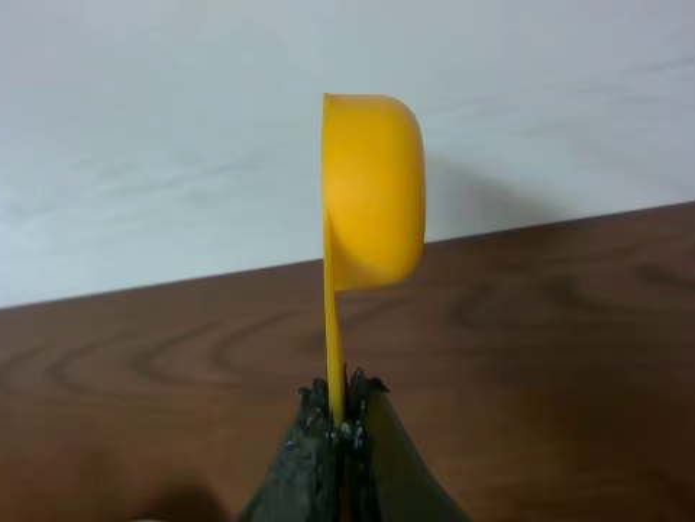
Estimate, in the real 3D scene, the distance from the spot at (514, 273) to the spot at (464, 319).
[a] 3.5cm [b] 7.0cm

[b]

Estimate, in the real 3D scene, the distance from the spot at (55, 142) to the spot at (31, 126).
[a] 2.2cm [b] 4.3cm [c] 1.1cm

[a]

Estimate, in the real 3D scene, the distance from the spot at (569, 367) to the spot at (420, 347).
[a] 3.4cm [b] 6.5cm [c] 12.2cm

[c]

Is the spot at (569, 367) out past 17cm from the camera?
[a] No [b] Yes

[b]

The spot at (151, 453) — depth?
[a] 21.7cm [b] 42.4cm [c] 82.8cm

[b]

